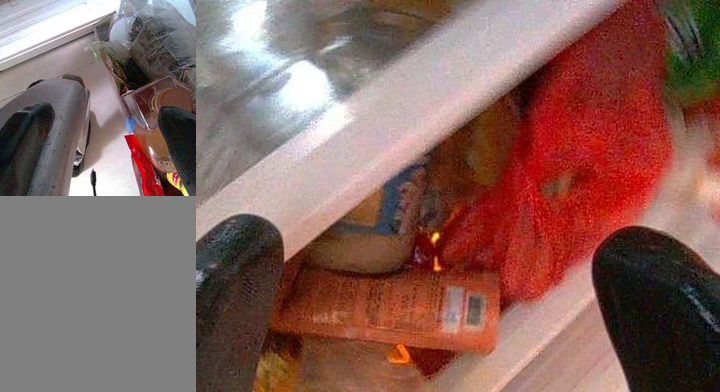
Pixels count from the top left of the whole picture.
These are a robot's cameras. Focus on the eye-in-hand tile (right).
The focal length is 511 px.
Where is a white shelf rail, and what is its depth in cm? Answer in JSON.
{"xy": [416, 107], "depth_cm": 14.2}
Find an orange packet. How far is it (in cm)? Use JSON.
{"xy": [390, 308], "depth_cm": 28.3}
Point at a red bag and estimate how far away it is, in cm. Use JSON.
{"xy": [593, 170], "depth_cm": 26.8}
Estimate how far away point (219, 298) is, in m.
0.070
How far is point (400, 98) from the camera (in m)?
0.142
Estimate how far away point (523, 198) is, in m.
0.279
